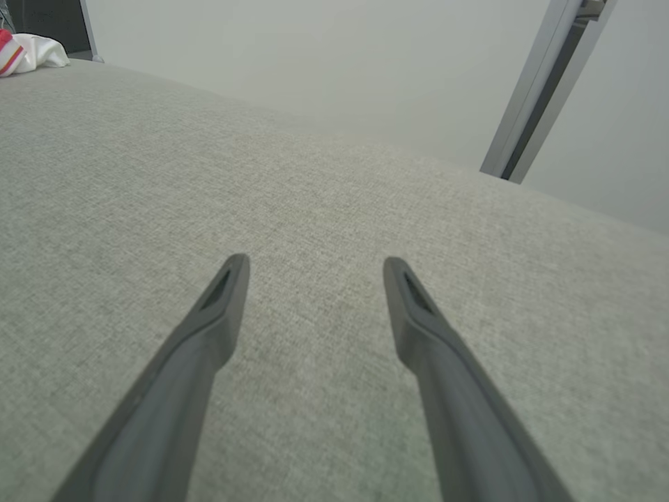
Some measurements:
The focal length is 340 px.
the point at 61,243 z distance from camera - 13.3 cm
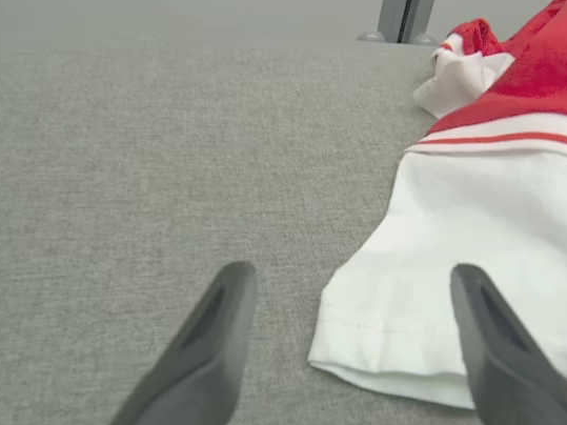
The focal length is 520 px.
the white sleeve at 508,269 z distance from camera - 15.1 cm
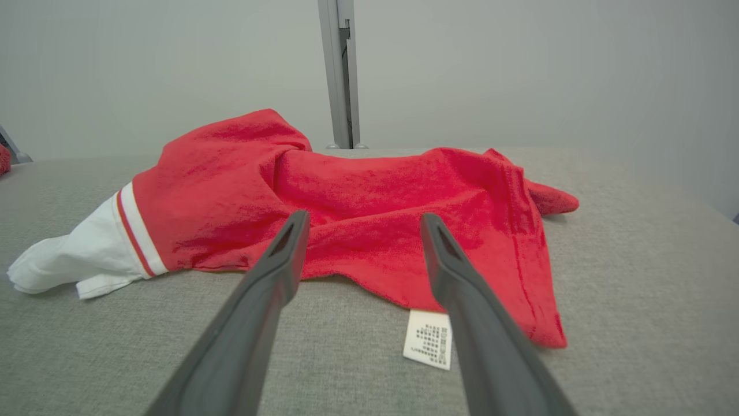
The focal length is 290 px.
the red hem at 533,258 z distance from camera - 19.7 cm
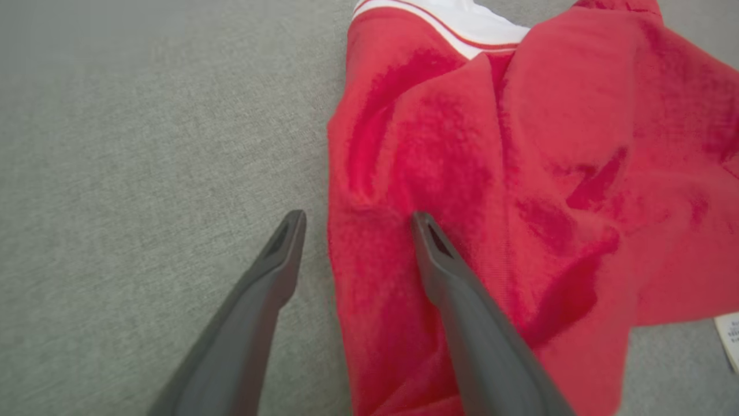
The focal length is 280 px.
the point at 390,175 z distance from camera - 11.2 cm
